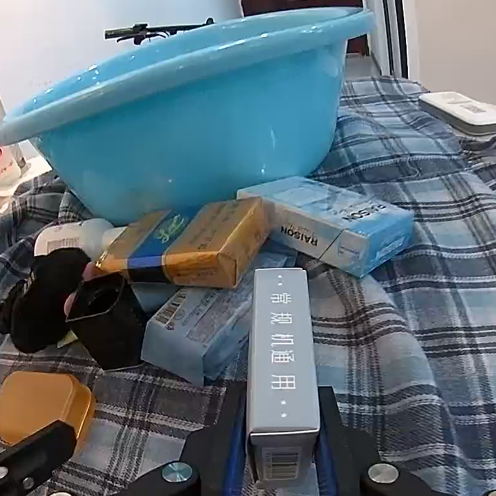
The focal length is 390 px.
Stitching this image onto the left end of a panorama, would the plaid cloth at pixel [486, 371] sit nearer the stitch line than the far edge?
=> yes
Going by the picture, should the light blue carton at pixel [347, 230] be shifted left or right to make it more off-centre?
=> right
